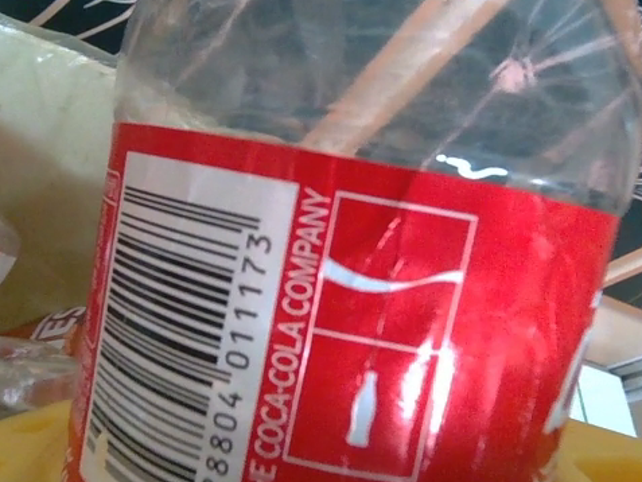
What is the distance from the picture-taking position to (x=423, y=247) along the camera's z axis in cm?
5.4

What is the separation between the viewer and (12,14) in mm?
317

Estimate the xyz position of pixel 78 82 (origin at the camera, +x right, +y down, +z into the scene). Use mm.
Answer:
(-73, -48, 154)

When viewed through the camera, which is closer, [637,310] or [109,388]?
[109,388]

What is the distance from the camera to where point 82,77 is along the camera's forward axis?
0.153 meters

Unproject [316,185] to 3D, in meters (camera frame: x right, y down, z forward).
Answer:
(0.000, -0.006, 0.053)

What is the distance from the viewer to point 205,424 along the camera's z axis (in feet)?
0.179

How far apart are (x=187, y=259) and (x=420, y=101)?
0.100 ft

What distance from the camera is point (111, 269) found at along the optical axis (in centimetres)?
6.1

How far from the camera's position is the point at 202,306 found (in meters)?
0.055

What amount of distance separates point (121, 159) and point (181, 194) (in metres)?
0.012

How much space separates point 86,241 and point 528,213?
196mm

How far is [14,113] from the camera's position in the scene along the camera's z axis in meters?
0.160

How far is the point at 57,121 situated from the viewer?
0.540 ft

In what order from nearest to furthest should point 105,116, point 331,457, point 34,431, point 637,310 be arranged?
point 331,457
point 34,431
point 105,116
point 637,310

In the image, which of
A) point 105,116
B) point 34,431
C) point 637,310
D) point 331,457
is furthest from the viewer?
point 637,310

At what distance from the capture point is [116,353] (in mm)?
60

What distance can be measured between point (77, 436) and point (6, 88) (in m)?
0.130

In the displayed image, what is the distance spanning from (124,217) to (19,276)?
0.204 m

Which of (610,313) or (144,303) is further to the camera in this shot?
(610,313)

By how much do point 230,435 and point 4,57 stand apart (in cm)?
14.2

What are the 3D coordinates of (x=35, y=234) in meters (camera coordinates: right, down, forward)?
(-0.118, -0.002, 0.210)
